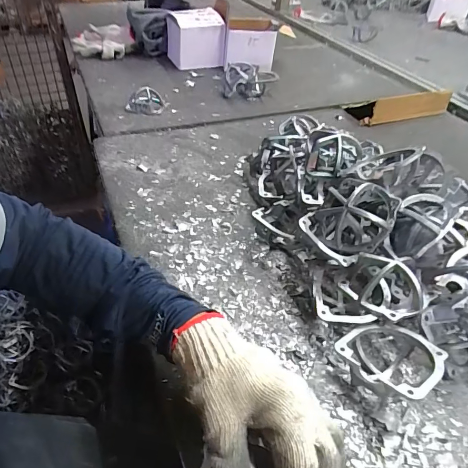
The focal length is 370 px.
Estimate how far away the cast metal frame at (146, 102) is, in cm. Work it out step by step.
Edges: (126, 104), (167, 104)
Actual span ≈ 9.3 cm
Span in pixels = 167 − 126 = 41 px
Distance = focal length × actual span / span in pixels = 370 × 9.3 / 41 = 83.9 cm
